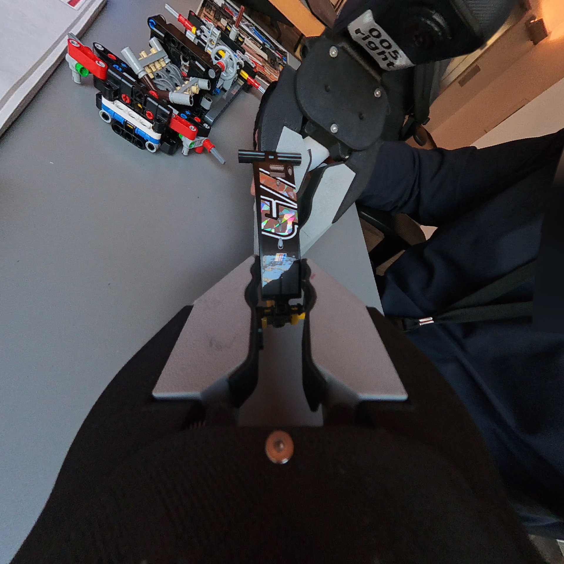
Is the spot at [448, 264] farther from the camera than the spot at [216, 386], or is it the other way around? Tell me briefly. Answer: The spot at [448, 264] is more distant.
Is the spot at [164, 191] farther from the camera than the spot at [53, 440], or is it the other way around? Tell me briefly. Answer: The spot at [164, 191] is more distant.
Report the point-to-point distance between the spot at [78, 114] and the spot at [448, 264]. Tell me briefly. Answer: About 16 inches.
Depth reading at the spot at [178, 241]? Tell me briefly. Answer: Roughly 7 inches from the viewpoint.
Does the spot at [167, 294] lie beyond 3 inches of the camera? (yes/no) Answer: yes
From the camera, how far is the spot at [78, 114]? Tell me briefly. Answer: 6 inches or so.
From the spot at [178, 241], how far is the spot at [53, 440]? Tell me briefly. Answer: Roughly 5 inches.
